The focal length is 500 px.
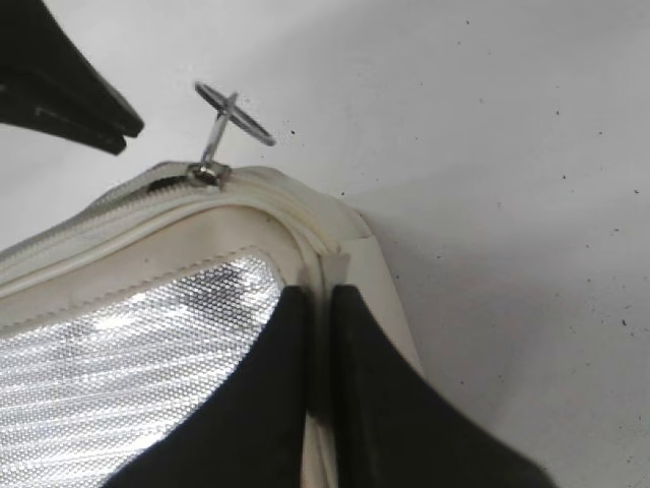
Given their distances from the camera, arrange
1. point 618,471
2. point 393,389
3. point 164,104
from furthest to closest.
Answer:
1. point 164,104
2. point 618,471
3. point 393,389

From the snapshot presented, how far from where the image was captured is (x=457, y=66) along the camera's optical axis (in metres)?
0.243

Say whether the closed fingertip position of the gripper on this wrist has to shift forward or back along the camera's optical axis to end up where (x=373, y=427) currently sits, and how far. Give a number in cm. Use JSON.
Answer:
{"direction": "back", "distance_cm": 5.4}

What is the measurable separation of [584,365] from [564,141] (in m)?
0.103

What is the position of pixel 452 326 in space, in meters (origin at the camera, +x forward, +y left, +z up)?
(0.243, -0.061, -0.049)

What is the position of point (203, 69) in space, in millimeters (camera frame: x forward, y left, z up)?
(272, 67, 85)

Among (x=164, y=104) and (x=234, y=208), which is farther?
(x=164, y=104)

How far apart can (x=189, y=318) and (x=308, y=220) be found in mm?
44

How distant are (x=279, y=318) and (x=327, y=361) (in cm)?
1.7

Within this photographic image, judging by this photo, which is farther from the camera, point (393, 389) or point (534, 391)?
point (534, 391)

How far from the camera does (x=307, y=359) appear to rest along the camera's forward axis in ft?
0.329

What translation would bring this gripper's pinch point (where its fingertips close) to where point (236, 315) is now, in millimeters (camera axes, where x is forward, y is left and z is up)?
(10, 23, 2)

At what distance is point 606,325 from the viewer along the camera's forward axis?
0.227m

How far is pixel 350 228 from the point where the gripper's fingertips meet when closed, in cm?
12.6

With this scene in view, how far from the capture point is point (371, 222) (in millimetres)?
252

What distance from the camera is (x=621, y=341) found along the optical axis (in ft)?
0.739

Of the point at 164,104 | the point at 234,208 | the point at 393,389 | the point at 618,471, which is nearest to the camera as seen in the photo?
the point at 393,389

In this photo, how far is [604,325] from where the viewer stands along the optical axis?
8.94 inches

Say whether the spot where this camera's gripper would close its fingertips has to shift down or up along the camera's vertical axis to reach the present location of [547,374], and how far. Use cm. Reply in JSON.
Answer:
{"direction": "down", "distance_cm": 4.3}

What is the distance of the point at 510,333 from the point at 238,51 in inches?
7.86

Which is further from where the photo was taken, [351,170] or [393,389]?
[351,170]

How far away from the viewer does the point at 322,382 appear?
0.109m

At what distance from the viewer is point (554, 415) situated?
0.231 meters

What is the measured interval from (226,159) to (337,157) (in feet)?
0.200

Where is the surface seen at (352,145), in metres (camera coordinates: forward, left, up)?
(0.254, -0.013, 0.041)

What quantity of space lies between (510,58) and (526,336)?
0.430 ft

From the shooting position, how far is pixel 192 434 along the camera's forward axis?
6.6cm
